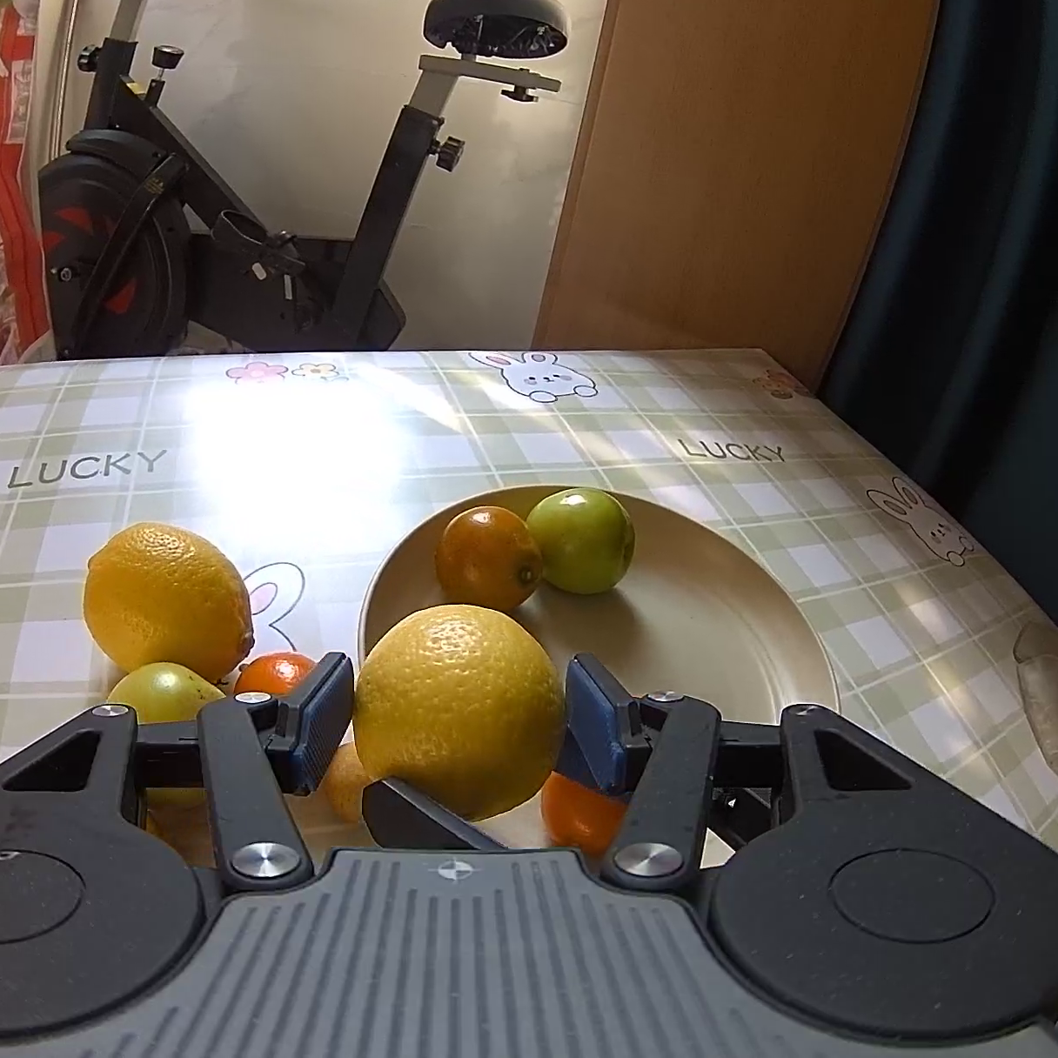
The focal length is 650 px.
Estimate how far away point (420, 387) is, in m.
0.409
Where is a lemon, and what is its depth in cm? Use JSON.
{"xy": [458, 694], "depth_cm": 13.2}
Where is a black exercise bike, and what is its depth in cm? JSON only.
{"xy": [129, 266], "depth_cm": 96.7}
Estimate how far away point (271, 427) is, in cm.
35.0
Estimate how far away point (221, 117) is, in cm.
106.0
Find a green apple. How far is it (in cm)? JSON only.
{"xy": [583, 529], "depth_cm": 25.5}
